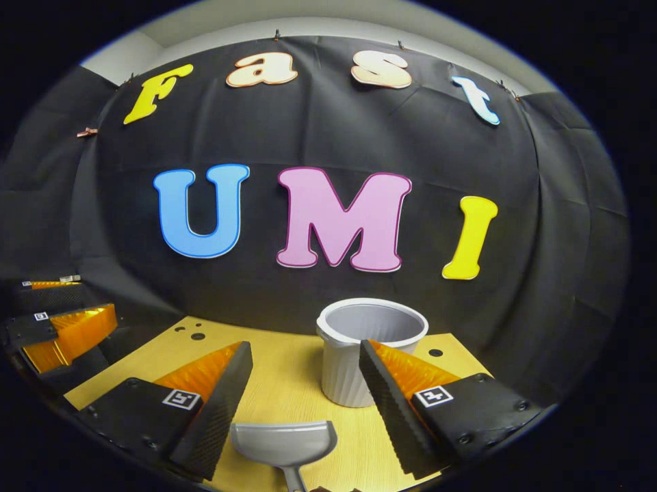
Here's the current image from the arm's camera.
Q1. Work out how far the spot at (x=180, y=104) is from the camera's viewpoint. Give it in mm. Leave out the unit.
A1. 354

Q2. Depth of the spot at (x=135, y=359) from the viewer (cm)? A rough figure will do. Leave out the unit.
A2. 28

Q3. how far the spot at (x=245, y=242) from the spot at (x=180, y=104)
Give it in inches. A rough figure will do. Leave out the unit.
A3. 19

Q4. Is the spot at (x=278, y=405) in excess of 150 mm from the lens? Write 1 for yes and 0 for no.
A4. 1

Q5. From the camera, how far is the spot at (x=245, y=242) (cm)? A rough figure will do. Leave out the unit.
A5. 47

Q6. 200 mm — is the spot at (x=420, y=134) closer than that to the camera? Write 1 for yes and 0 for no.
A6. 0

